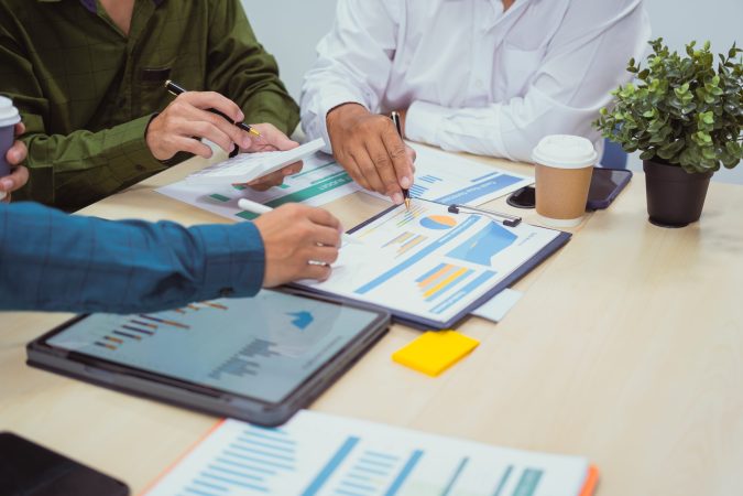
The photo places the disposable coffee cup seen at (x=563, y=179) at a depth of 138 cm.
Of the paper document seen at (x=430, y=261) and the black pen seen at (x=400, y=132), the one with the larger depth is the black pen.
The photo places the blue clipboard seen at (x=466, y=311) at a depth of 118 cm.
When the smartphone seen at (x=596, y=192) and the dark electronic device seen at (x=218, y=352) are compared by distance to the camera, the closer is the dark electronic device.
